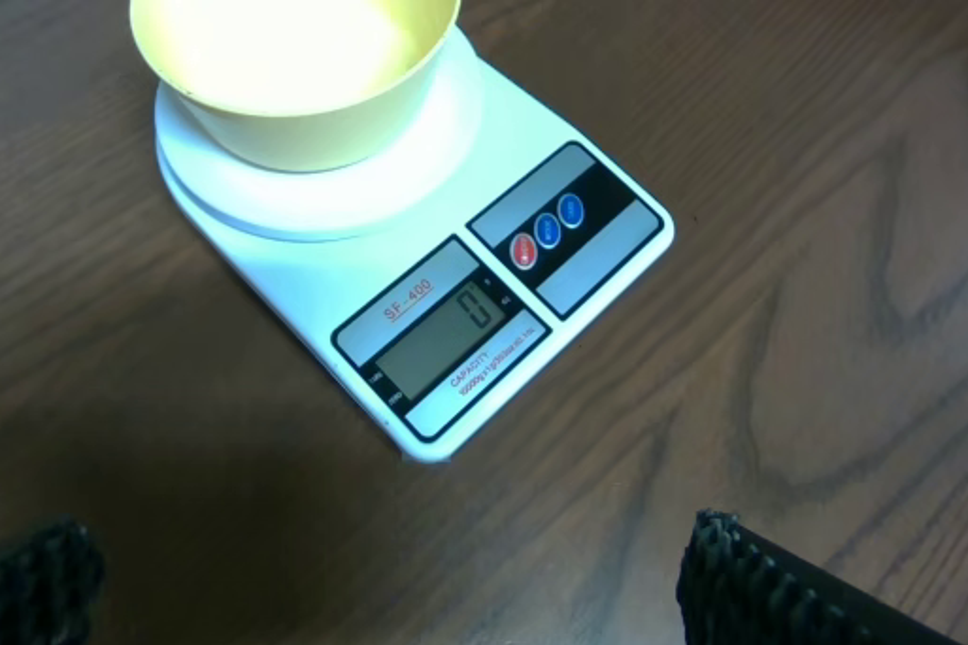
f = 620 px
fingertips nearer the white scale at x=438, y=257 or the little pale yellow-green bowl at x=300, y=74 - The white scale
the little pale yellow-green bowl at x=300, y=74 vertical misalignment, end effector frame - Up by 6.0 cm
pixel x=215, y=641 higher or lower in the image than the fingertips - Lower
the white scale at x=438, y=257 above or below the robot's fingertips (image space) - Above
